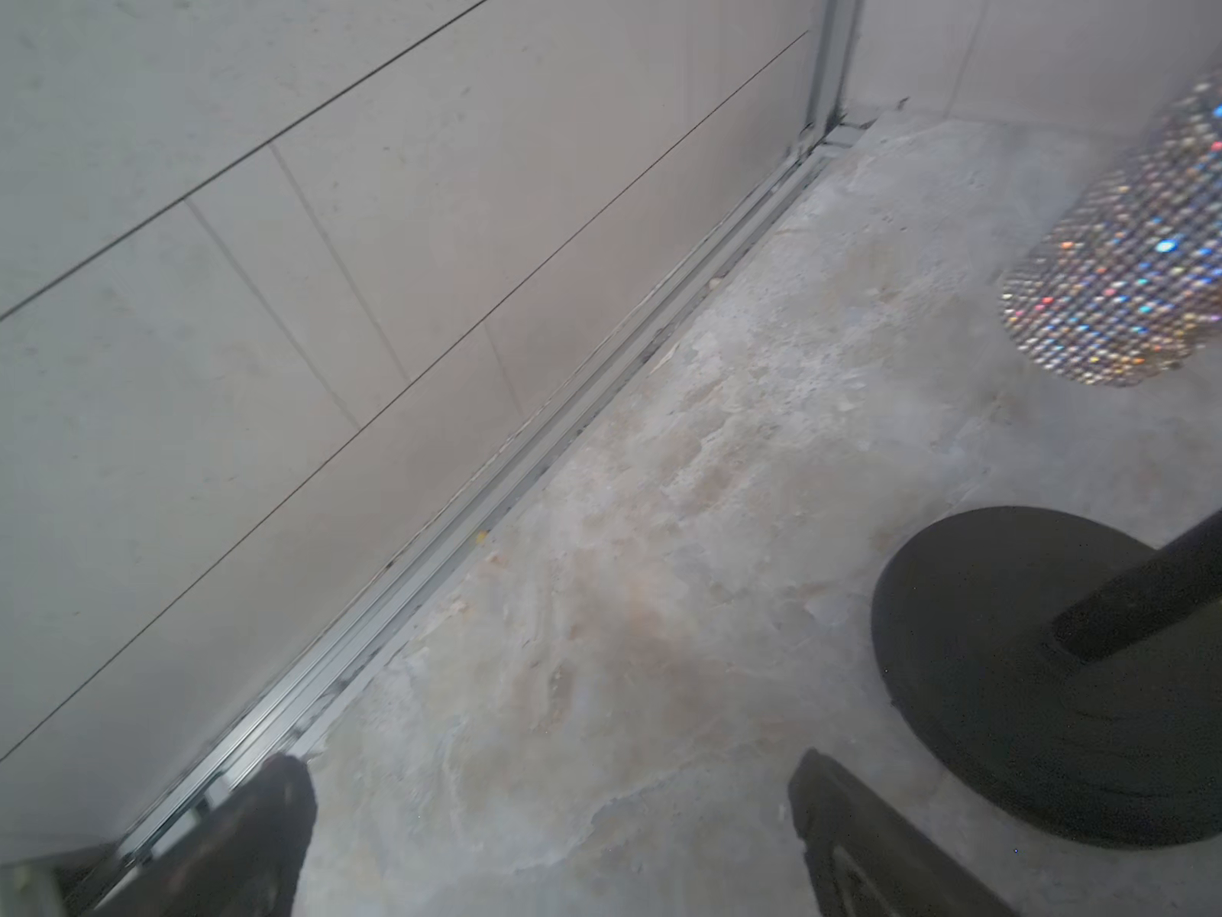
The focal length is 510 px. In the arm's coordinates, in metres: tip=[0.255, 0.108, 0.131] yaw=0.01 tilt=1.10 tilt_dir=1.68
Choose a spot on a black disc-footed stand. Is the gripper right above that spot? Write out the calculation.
Black disc-footed stand: at (1097, 704)
Spot straight below the gripper: (614, 822)
Offset right in the image ≈ 0.164 m
Offset up in the image ≈ 0.027 m
Image right, in the arm's axes = (cos(yaw), sin(yaw)) = (cos(0.01), sin(0.01)) = (1.000, 0.010)
Image up, in the arm's axes = (-sin(yaw), cos(yaw)) = (-0.010, 1.000)
Move = offset right × image right + offset up × image up = 0.164 × (1.000, 0.010) + 0.027 × (-0.010, 1.000) = (0.164, 0.029) m
New position = tip + move = (0.255, 0.108) + (0.164, 0.029) = (0.419, 0.137) m
Distance to move = √(0.164² + 0.029²) = 0.167 m
Lined up (within 0.02 m)? 0.167 ≥ 0.02, so no
